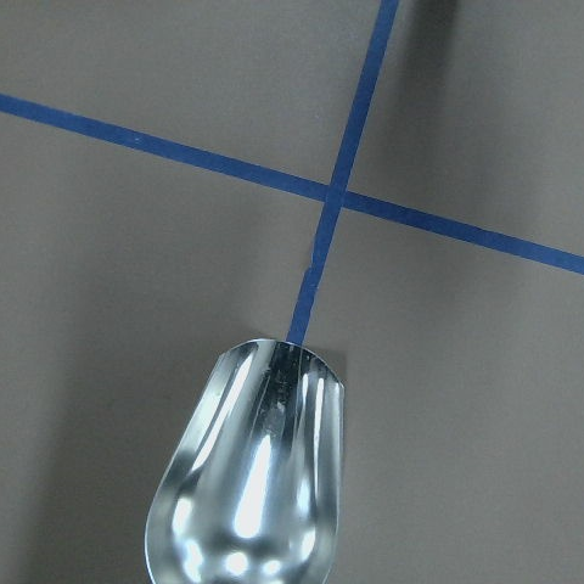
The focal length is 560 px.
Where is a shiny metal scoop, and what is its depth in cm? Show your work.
Position in the image: (245, 507)
Edge pixels: (170, 460), (339, 465)
Size in the image = √((339 - 170)² + (465 - 460)²) = 169 px
Actual size ≈ 9.0 cm
Distance = focal length · actual size / size in the image = 560 · 9.0 / 169 = 29.8 cm
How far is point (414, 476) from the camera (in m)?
0.325
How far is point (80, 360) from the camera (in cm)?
32.0
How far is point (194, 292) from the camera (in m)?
0.322
